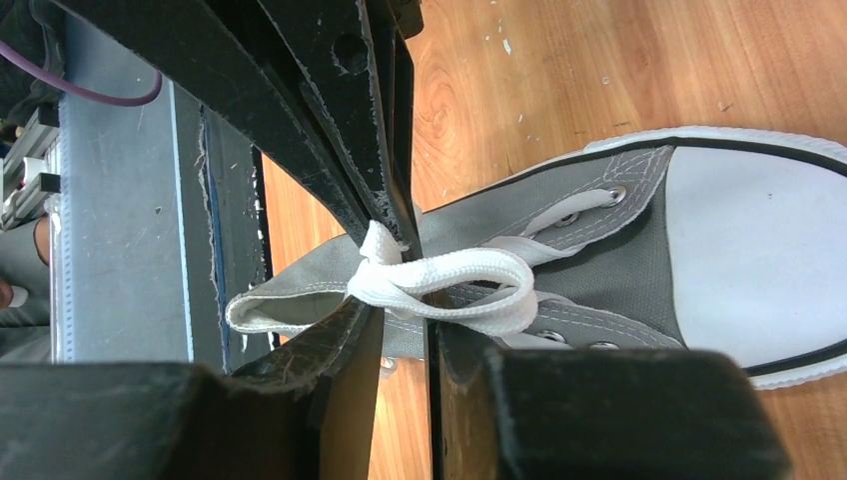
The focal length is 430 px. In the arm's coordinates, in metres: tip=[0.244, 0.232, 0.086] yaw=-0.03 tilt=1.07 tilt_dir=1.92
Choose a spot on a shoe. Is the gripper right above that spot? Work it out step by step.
Shoe: pixel (674, 227)
Spot straight below the gripper: (495, 284)
Gap right in the picture ≈ 0.080 m
Gap up in the picture ≈ 0.019 m
Picture right, in the arm's axes = (cos(yaw), sin(yaw)) = (cos(-0.03), sin(-0.03)) = (1.000, -0.030)
Picture up, in the arm's axes = (-sin(yaw), cos(yaw)) = (0.030, 1.000)
Move = gap right × picture right + gap up × picture up = 0.080 × (1.000, -0.030) + 0.019 × (0.030, 1.000) = (0.081, 0.017) m
New position = tip + move = (0.244, 0.232) + (0.081, 0.017) = (0.325, 0.249) m
Distance to move = √(0.081² + 0.017²) = 0.083 m
Lined up (within 0.02 m)? 0.083 ≥ 0.02, so no
